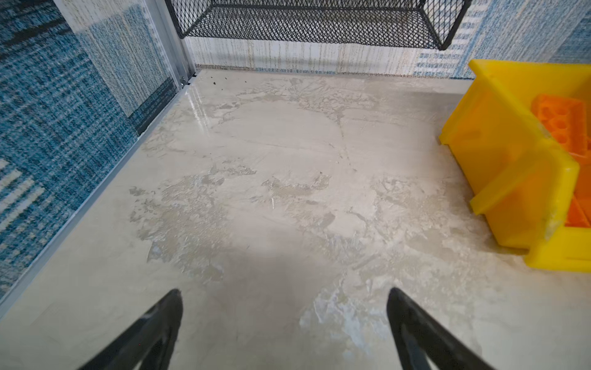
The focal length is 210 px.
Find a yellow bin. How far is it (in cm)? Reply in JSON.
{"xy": [520, 170], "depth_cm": 15.0}
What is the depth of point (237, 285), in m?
0.16
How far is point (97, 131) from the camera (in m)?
0.28
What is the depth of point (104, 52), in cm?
28.1
